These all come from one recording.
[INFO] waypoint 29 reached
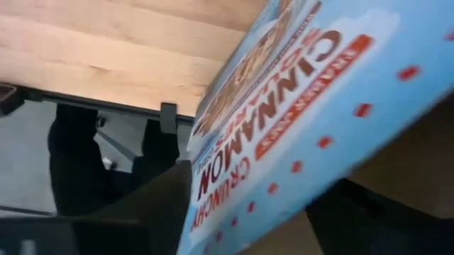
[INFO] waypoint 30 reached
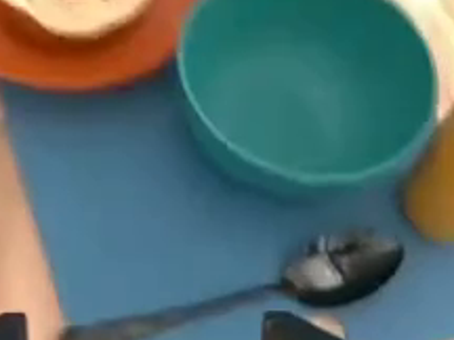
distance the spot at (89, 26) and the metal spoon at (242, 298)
It's about 19.9 centimeters.

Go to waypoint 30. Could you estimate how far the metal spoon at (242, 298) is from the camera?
Maybe 40.1 centimeters.

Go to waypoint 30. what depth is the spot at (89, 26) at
Estimated at 44.2 centimeters.

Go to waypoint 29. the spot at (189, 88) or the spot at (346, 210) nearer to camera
The spot at (346, 210) is closer to the camera.

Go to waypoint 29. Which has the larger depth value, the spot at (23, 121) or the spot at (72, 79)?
The spot at (23, 121) is farther.

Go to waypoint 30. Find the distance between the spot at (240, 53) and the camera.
The spot at (240, 53) sits about 45.9 centimeters away.

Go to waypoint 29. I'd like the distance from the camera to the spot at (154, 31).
Roughly 30.8 centimeters from the viewpoint.

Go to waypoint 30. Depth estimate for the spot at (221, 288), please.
Close to 40.2 centimeters.

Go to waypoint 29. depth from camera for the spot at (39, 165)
Around 169.1 centimeters.

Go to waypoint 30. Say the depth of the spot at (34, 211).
40.1 centimeters.

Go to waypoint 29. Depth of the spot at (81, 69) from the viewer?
The spot at (81, 69) sits about 34.5 centimeters away.

